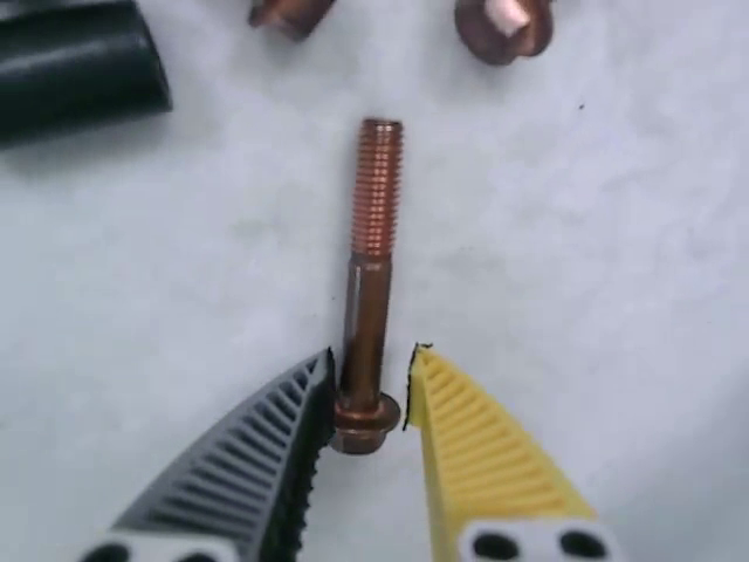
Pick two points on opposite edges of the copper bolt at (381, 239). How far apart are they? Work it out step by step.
Physical span ~ 7.9 cm
Edge pixels: (362, 455), (392, 120)
Span in pixels = sqrt((392 - 362)**2 + (455 - 120)**2) = 336 px
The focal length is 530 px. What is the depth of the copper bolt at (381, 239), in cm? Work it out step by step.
Depth = focal length * physical span / span in pixels = 530 * 7.9 / 336 = 12.5 cm
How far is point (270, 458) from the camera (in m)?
0.094
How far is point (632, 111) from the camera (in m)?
0.135
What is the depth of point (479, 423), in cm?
10.4
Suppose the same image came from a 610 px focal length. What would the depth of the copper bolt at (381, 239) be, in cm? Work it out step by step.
Depth = focal length * physical span / span in pixels = 610 * 7.9 / 336 = 14.3 cm
